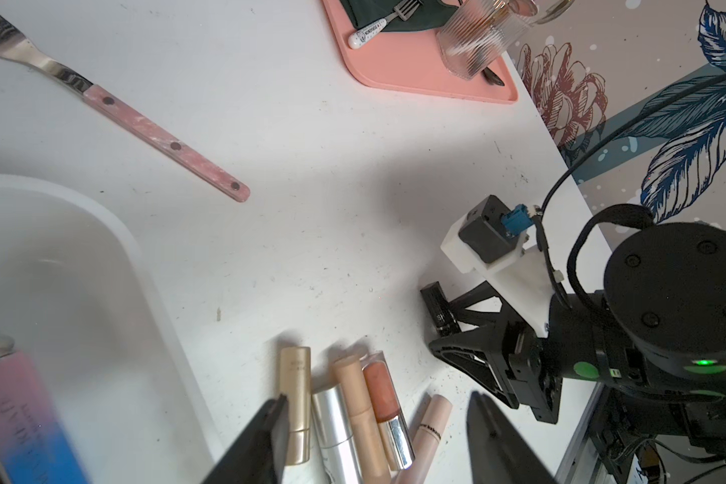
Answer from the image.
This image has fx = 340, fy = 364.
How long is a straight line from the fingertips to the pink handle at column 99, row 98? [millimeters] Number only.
252
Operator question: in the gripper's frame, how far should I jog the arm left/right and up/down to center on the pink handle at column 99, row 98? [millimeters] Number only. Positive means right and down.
[-182, -54]
